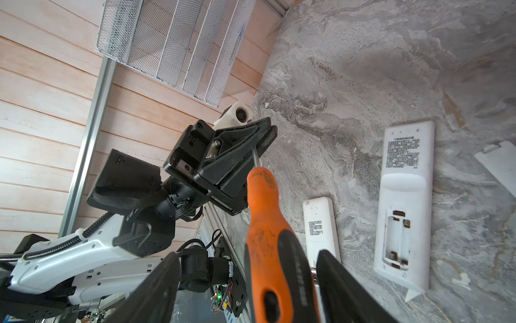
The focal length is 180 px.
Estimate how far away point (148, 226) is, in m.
0.234
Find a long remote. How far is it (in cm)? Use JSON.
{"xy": [402, 182], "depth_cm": 22.1}
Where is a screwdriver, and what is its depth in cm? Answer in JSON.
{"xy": [268, 213], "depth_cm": 9.4}
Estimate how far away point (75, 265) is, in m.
0.275
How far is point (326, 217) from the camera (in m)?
0.295
